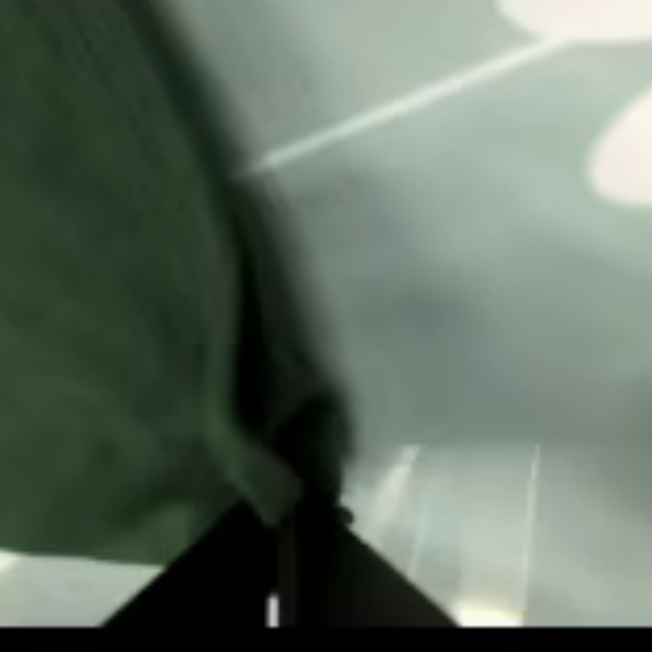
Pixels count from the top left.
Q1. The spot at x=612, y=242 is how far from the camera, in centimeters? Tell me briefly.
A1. The spot at x=612, y=242 appears at a camera distance of 11.4cm.

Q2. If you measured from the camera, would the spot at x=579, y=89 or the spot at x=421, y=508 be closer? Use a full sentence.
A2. Measured from the camera, the closer of the spot at x=579, y=89 and the spot at x=421, y=508 is the spot at x=579, y=89.

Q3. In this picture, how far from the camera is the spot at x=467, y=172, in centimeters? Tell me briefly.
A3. The spot at x=467, y=172 is at a depth of 11.6cm.

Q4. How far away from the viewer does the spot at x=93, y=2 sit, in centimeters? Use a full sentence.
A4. The estimated depth of the spot at x=93, y=2 from the camera is 12.5cm.

